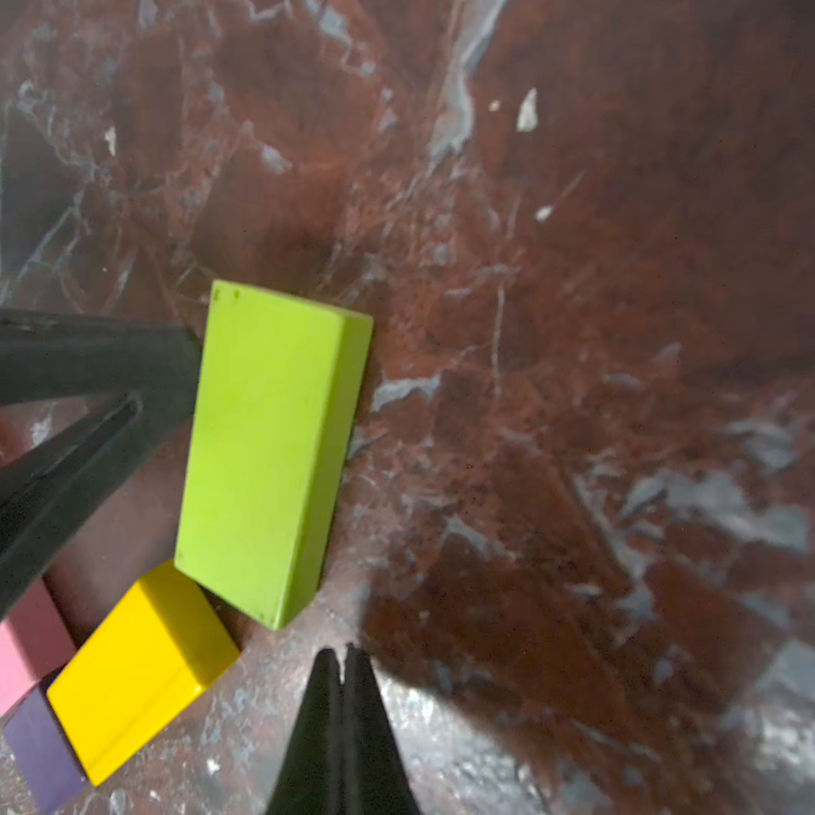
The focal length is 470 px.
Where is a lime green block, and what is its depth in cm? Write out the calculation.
Location: (285, 348)
Opposite edges: (230, 603), (295, 297)
Size in pixels = √((295 − 230)² + (603 − 297)²) = 313 px
True size ≈ 6.0 cm
Depth = focal length × true size / size in pixels = 470 × 6.0 / 313 = 9.0 cm
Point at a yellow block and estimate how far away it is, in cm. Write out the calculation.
Location: (160, 650)
Opposite edges: (96, 630), (174, 717)
Size in pixels = √((174 − 96)² + (717 − 630)²) = 117 px
True size ≈ 3.0 cm
Depth = focal length × true size / size in pixels = 470 × 3.0 / 117 = 12.1 cm
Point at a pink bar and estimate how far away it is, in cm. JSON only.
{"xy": [29, 647], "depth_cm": 14.4}
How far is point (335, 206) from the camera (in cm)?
9.6
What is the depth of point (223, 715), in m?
0.13
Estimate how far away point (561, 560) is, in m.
0.08
